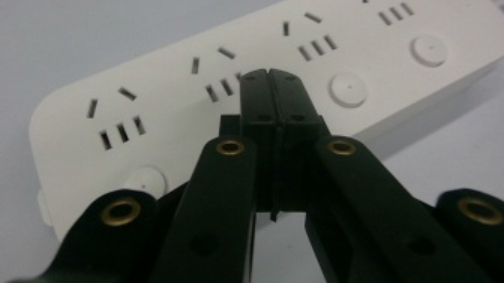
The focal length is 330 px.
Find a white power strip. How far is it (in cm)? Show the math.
Pixel: (389, 36)
Opposite edges: (39, 177), (494, 6)
Apparent span = sqrt((494 - 39)^2 + (177 - 6)^2) = 486 px
Physical span ≈ 20.1 cm
Depth = focal length * physical span / apparent span = 330 * 20.1 / 486 = 13.6 cm
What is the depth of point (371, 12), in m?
0.144
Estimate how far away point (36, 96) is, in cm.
15.6
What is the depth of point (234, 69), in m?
0.129
